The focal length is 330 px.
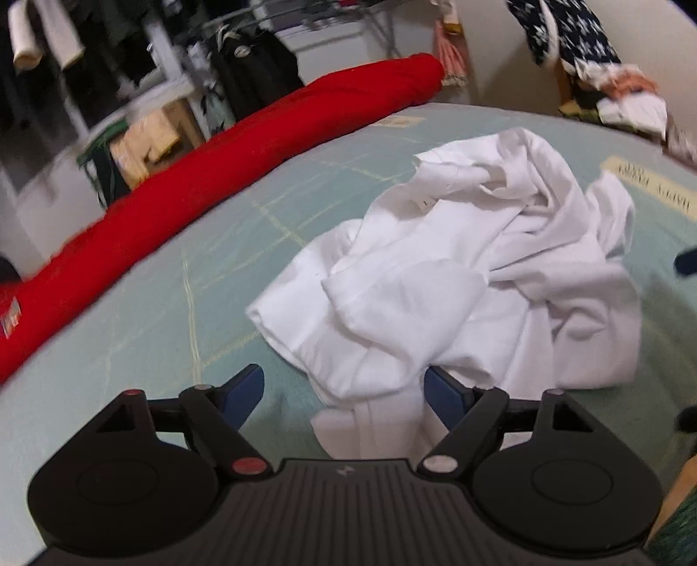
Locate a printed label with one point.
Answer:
(649, 187)

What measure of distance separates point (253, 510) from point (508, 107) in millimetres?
2015

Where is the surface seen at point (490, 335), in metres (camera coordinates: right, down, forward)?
(0.074, 0.020, 0.153)

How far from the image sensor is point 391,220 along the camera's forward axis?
0.20 m

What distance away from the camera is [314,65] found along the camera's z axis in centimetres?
206.9

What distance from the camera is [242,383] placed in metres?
0.12

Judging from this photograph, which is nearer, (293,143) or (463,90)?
(293,143)

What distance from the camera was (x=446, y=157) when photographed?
22.1cm

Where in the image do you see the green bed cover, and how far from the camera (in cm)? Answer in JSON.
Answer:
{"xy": [174, 314], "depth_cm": 37.9}

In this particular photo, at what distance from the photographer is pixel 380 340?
15.7 centimetres

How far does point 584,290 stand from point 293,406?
0.20 metres

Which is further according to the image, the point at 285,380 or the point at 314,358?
the point at 285,380

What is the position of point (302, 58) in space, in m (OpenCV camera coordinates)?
(-0.327, -1.822, 2.006)

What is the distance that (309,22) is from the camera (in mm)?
1871

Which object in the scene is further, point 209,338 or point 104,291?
point 104,291

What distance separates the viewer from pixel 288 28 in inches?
72.42

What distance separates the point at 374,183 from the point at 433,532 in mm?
456

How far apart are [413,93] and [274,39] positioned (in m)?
1.46

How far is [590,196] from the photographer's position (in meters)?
0.19
